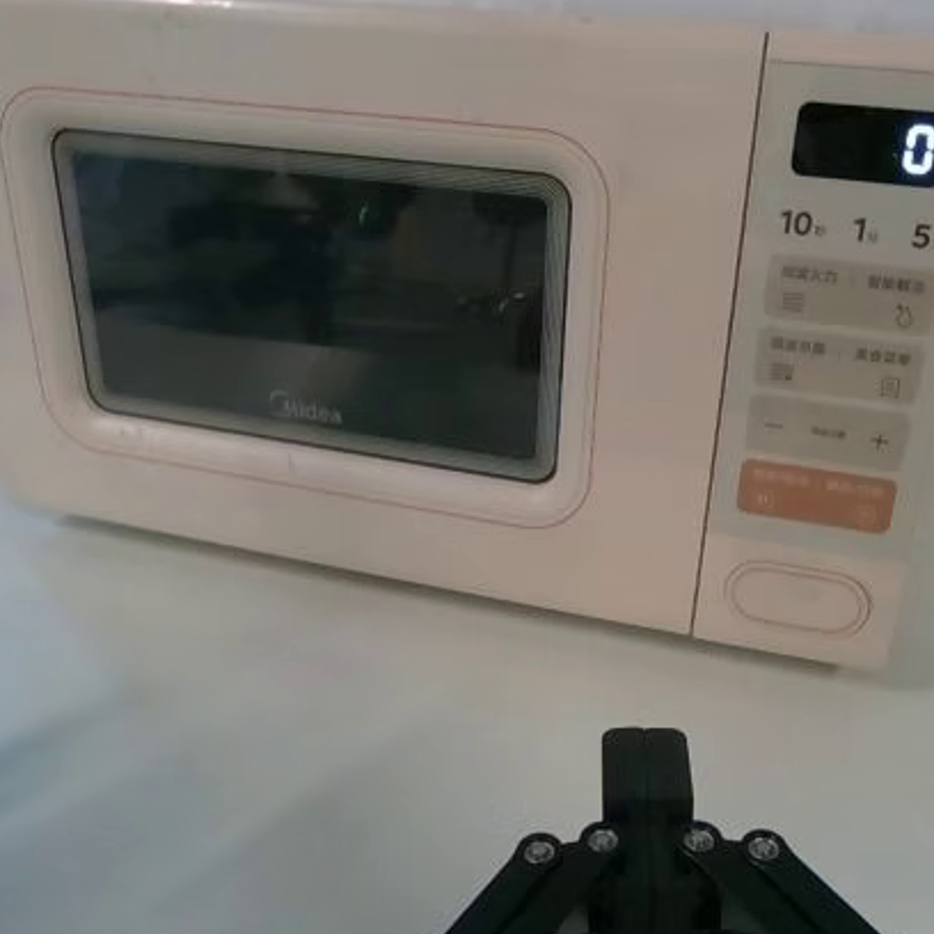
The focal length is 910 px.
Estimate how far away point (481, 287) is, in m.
0.358
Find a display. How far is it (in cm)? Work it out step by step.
Pixel: (841, 143)
Edges: (873, 183), (879, 107)
Span in the image = sqrt((879 - 873)^2 + (183 - 107)^2) = 76 px
Physical span ≈ 2.4 cm
Depth = focal length * physical span / span in the image = 910 * 2.4 / 76 = 28.7 cm
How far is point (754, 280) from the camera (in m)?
0.327
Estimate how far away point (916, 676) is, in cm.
39.6
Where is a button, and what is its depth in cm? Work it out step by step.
Pixel: (811, 600)
Edges: (726, 585), (868, 610)
Span in the image = sqrt((868 - 726)^2 + (610 - 585)^2) = 144 px
Physical span ≈ 5.8 cm
Depth = focal length * physical span / span in the image = 910 * 5.8 / 144 = 36.7 cm
